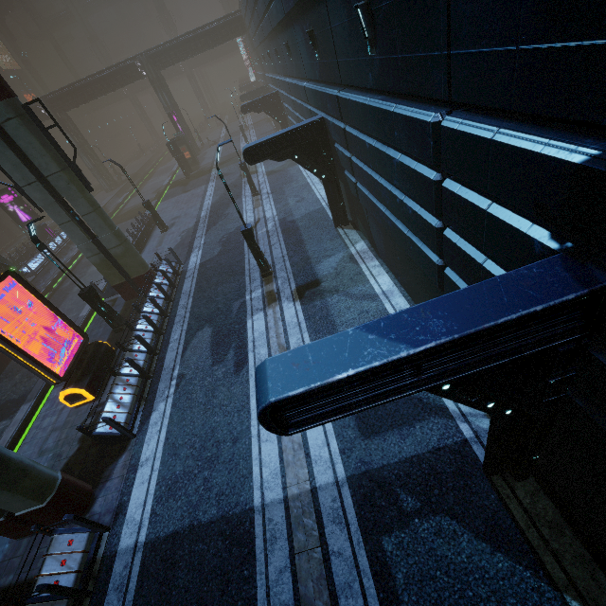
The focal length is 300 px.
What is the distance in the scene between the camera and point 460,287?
19.2 ft

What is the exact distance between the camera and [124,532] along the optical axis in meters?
7.49

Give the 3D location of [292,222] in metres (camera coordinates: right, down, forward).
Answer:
(-0.63, -4.61, 17.47)

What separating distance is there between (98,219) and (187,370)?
854 centimetres

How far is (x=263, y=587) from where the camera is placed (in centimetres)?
588

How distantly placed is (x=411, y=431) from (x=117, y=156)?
96.0m

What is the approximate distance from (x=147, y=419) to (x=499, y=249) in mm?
10743

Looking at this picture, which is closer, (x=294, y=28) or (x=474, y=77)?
(x=474, y=77)

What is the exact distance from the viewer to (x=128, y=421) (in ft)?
32.4

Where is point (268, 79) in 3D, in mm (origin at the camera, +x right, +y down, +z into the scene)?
(-3597, -23304, 31531)

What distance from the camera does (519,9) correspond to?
9.75ft

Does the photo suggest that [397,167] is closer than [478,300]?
No

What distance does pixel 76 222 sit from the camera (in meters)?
13.9

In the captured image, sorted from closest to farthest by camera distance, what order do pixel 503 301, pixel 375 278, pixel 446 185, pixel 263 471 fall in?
pixel 503 301 < pixel 446 185 < pixel 263 471 < pixel 375 278

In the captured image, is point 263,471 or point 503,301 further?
point 263,471

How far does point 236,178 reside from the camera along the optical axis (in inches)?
1114

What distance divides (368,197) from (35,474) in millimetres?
11763

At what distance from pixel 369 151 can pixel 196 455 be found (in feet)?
31.6

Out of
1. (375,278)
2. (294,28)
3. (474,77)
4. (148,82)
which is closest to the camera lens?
(474,77)

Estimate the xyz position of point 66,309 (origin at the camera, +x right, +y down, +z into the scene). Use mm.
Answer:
(-16568, 432, 21250)

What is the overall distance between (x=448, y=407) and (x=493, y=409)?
321cm

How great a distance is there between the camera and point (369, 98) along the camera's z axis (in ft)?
23.3

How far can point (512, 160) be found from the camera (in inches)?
136
